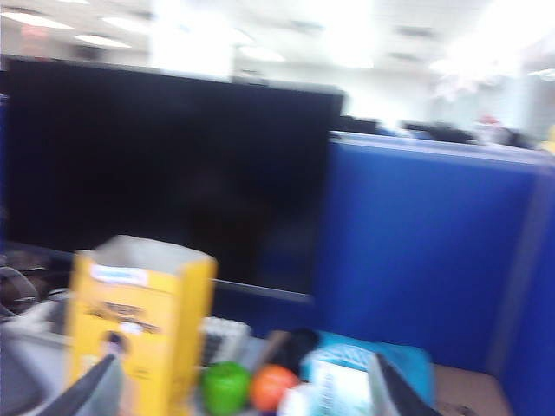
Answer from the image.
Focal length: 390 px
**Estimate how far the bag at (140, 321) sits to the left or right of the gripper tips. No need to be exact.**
My estimate is 7 in to the left.

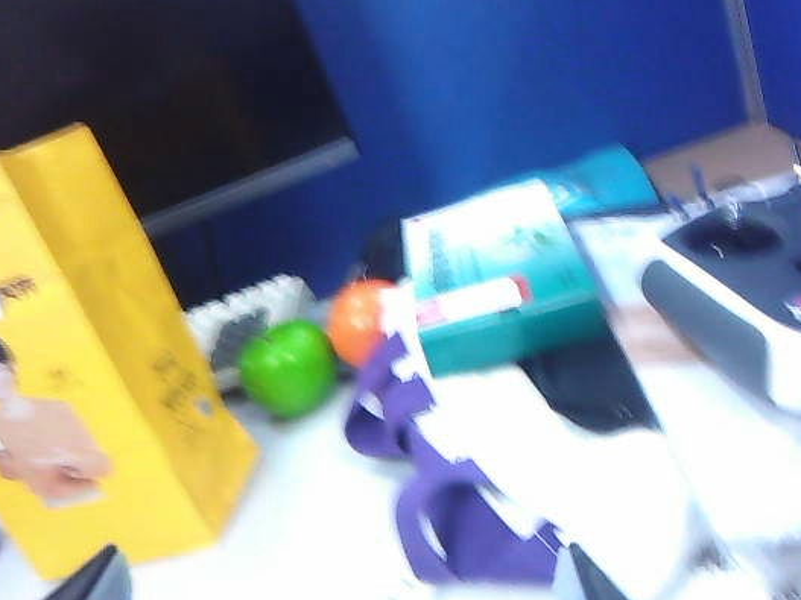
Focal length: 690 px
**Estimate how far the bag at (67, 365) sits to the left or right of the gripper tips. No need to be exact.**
My estimate is 8 in to the left.

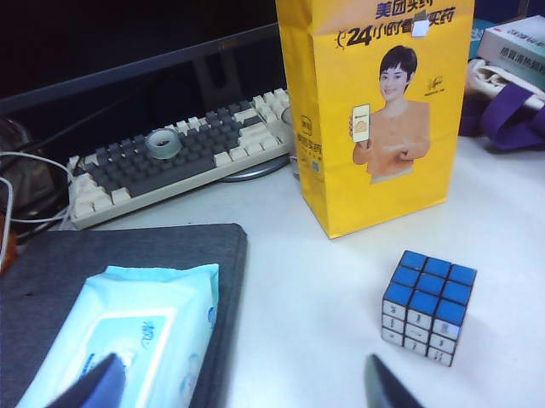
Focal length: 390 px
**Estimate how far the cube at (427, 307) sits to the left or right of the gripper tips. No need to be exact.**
My estimate is 5 in to the right.

